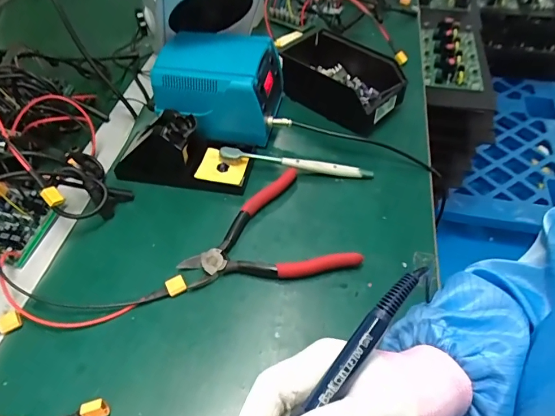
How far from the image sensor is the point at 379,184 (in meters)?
0.511

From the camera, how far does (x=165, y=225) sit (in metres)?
0.474

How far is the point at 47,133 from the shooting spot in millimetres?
589

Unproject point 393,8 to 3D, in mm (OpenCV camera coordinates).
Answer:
(228, -392, 826)

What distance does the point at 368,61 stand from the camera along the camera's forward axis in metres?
0.596

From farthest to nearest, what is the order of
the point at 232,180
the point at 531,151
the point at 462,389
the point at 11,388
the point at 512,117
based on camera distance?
the point at 512,117
the point at 531,151
the point at 232,180
the point at 11,388
the point at 462,389

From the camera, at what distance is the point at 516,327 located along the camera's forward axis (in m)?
0.255

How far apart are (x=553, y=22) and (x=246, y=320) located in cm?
215.9

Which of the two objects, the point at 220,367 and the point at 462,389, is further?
the point at 220,367

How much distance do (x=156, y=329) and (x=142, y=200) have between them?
17.2cm

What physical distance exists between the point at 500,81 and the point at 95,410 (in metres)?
2.012

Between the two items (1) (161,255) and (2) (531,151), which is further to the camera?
(2) (531,151)

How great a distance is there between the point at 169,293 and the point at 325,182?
22.3 cm

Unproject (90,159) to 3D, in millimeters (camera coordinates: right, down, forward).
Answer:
(-231, -60, 519)

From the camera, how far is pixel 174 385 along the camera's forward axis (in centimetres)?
35.6

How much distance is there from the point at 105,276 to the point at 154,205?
3.95 inches

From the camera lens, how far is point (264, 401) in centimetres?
21.5

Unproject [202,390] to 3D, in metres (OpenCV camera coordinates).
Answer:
(-0.063, 0.154, 0.354)

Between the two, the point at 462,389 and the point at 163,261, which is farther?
the point at 163,261

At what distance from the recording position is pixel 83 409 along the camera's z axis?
1.086 ft

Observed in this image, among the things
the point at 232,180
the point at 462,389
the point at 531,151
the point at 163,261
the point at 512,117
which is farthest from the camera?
the point at 512,117

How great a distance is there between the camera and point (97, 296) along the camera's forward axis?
422mm

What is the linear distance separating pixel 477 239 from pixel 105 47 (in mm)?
1313
